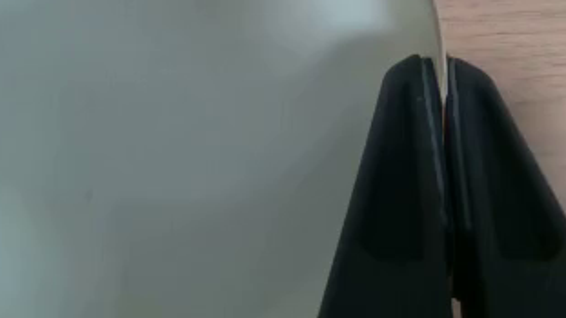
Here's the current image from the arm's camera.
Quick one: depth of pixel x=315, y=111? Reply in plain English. I'd say 6.0 in.
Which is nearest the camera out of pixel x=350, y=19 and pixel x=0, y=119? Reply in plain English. It's pixel x=350, y=19.
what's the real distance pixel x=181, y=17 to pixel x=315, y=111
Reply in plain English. About 1.9 in apart.
